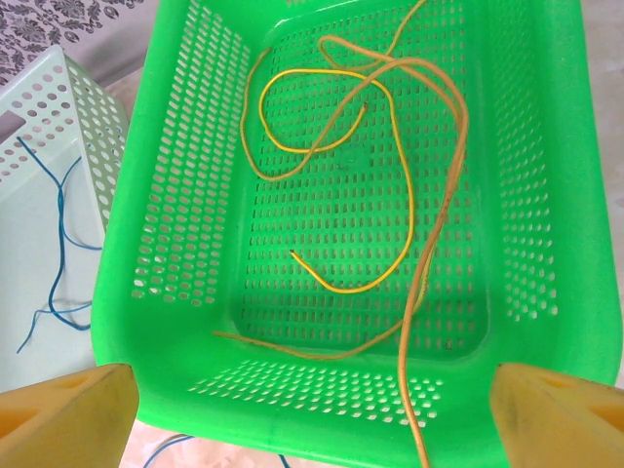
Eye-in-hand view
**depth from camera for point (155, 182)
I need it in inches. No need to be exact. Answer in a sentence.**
The depth of point (155, 182) is 10 inches.

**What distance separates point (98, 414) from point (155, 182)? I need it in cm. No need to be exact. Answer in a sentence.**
The Euclidean distance from point (98, 414) to point (155, 182) measures 21 centimetres.

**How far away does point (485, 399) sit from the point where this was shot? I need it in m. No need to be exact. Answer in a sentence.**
From the viewpoint of this photo, point (485, 399) is 0.17 metres away.

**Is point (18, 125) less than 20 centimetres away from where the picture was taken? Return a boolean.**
false

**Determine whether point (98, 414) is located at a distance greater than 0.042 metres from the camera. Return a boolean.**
true

